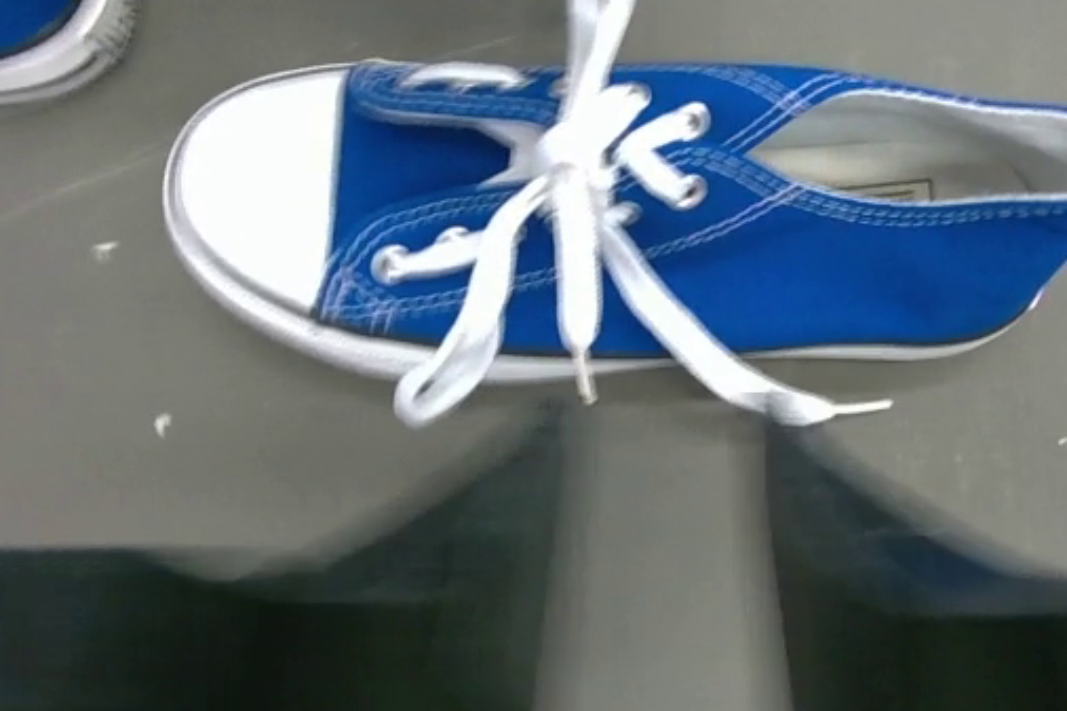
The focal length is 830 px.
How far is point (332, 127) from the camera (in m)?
0.225
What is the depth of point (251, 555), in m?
0.247
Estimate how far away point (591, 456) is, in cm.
24.9
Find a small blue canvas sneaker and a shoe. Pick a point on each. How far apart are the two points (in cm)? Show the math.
Small blue canvas sneaker: at (418, 224), depth ≈ 22.3 cm
Shoe: at (51, 7), depth ≈ 24.9 cm
Offset across the image ≈ 13.9 cm
Depth offset = 24.9 - 22.3 = 2.6 cm
Distance = √(offset across the image² + depth offset²) = √(13.9² + 2.6²) = 14.1 cm
